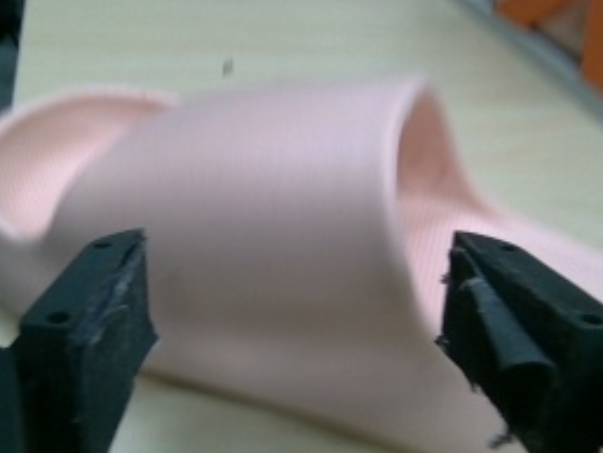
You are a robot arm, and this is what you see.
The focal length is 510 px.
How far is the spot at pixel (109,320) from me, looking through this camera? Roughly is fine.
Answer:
7 cm
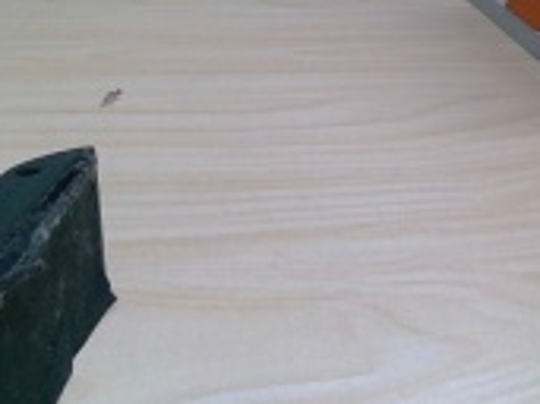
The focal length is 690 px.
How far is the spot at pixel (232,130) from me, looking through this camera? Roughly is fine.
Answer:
28 cm
